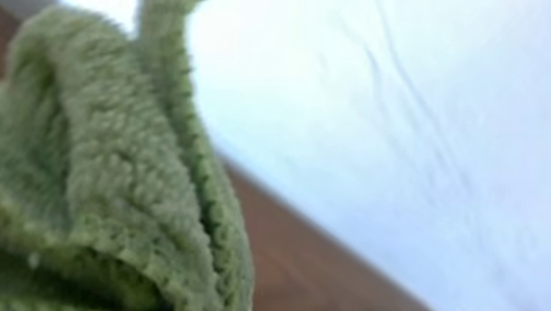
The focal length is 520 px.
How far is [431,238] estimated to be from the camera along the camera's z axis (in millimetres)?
653

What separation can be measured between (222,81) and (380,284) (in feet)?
1.502

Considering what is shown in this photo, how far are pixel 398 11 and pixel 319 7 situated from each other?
47mm

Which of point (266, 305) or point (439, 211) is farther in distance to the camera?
point (439, 211)

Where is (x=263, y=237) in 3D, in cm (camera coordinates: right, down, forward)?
(-1.3, 7.8, 49.1)

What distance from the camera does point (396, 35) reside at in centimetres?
34.5

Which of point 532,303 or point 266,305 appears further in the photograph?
point 532,303

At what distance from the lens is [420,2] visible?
319 mm

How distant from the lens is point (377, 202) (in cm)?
56.3

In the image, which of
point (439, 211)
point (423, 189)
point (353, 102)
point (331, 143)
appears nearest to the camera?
point (353, 102)

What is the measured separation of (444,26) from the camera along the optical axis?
336 millimetres

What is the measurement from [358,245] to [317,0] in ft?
1.369

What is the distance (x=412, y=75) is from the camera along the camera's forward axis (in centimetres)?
38.0

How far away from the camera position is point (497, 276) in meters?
0.781

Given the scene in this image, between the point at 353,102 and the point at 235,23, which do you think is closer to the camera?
the point at 235,23

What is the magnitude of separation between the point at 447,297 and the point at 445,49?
0.637m

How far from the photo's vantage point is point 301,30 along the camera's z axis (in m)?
0.344

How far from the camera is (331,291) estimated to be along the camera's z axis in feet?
1.971

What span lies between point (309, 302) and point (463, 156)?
21.3 centimetres

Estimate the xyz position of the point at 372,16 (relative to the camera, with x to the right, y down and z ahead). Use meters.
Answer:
(0.057, -0.084, 0.331)

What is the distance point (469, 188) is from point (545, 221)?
126 millimetres

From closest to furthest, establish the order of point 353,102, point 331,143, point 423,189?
point 353,102, point 331,143, point 423,189

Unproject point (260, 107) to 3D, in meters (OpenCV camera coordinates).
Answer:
(-0.014, -0.038, 0.414)
